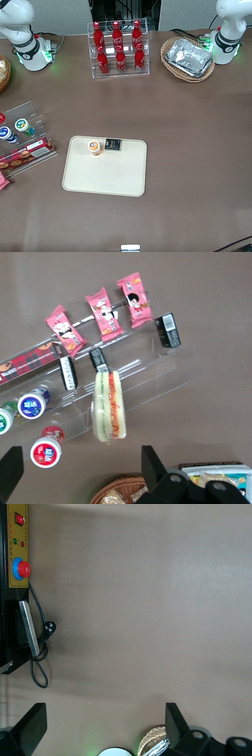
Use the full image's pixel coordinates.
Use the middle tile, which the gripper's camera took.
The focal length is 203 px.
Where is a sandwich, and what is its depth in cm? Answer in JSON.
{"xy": [109, 406], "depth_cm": 37.9}
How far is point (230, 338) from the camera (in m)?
0.582
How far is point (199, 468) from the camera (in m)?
0.613
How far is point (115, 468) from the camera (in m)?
0.628
